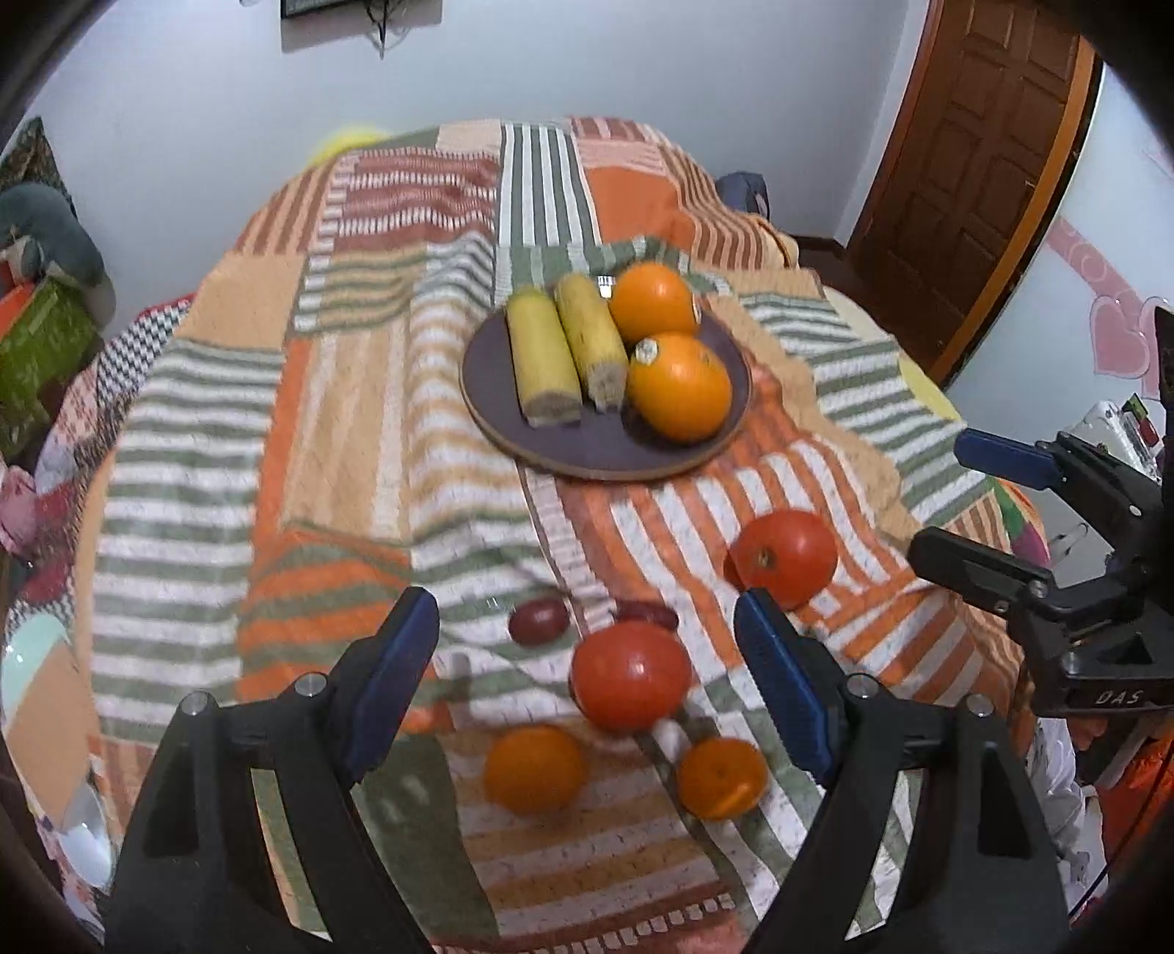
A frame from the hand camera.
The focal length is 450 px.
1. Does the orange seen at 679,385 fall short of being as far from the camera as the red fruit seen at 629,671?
no
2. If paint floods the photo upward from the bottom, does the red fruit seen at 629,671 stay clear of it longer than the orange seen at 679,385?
no
